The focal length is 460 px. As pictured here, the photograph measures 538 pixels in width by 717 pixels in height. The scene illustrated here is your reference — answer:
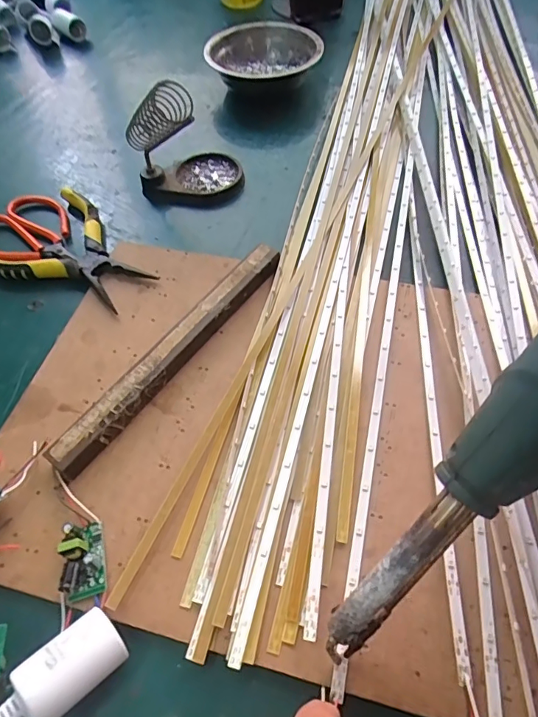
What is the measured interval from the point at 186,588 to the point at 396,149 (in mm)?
415

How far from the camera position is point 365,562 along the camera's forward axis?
245mm

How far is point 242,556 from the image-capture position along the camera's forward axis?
24.7 cm

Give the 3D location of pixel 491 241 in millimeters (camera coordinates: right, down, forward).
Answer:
(174, -92, 363)

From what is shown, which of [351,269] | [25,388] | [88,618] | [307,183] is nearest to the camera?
[88,618]

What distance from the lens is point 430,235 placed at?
36.8 centimetres

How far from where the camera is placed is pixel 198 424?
299 millimetres

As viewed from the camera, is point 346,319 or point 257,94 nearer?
point 346,319

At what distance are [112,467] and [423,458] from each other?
0.189m

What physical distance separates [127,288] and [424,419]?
241mm

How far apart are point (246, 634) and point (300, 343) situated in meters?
0.178

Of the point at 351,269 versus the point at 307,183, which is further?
the point at 307,183

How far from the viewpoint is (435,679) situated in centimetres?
21.6

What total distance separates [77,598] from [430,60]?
1.808ft

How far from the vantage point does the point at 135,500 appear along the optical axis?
0.273 metres

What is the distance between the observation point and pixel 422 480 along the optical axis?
27.1cm

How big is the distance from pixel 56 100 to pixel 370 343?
1.594 ft

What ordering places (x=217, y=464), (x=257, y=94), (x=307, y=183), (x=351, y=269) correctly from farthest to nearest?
1. (x=257, y=94)
2. (x=307, y=183)
3. (x=351, y=269)
4. (x=217, y=464)

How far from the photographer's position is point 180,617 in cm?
23.5

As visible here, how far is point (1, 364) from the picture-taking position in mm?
335

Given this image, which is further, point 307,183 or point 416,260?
point 307,183

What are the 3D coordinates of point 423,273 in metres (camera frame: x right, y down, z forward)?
(0.117, -0.065, 0.353)

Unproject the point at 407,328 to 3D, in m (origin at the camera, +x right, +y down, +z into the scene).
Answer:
(0.099, -0.021, 0.332)
